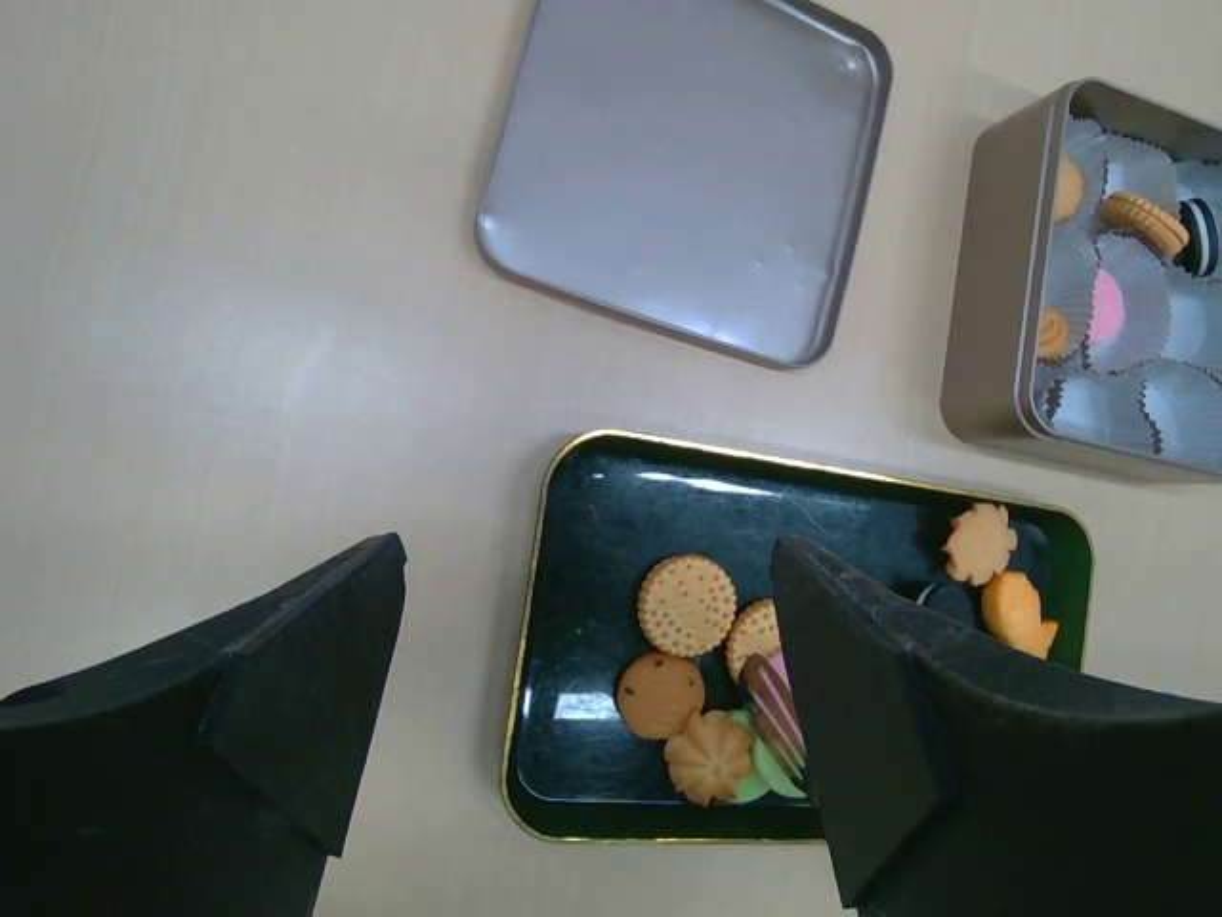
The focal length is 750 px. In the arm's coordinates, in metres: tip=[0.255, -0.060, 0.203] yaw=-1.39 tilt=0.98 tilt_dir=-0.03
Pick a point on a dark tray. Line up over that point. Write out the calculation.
Dark tray: pixel (631, 501)
Going straight down, the gripper lands at: (477, 530)
Gap right in the image: about 0.071 m
Gap up in the image: about 0.012 m
Image right, in the arm's axes = (cos(yaw), sin(yaw)) = (cos(-1.39), sin(-1.39)) = (0.180, -0.984)
Image up, in the arm's axes = (-sin(yaw), cos(yaw)) = (0.984, 0.180)
Move = gap right * image right + gap up * image up = 0.071 * (0.180, -0.984) + 0.012 * (0.984, 0.180) = (0.025, -0.068) m
Goal = tip + move = (0.255, -0.060) + (0.025, -0.068) = (0.280, -0.128) m
Length of the move = sqrt(0.025^2 + (-0.068)^2) = 0.072 m
Lined up before the move (within 0.02 m)? 0.072 >= 0.02, so no
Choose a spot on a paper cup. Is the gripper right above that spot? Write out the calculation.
Paper cup: pixel (1131, 300)
Going straight down, the gripper lands at: (477, 530)
Gap right in the image: about 0.364 m
Gap up in the image: about 0.125 m
Image right, in the arm's axes = (cos(yaw), sin(yaw)) = (cos(-1.39), sin(-1.39)) = (0.180, -0.984)
Image up, in the arm's axes = (-sin(yaw), cos(yaw)) = (0.984, 0.180)
Move = gap right * image right + gap up * image up = 0.364 * (0.180, -0.984) + 0.125 * (0.984, 0.180) = (0.189, -0.336) m
Goal = tip + move = (0.255, -0.060) + (0.189, -0.336) = (0.444, -0.396) m
Length of the move = sqrt(0.189^2 + (-0.336)^2) = 0.386 m
Lined up (within 0.02 m)? 0.386 >= 0.02, so no
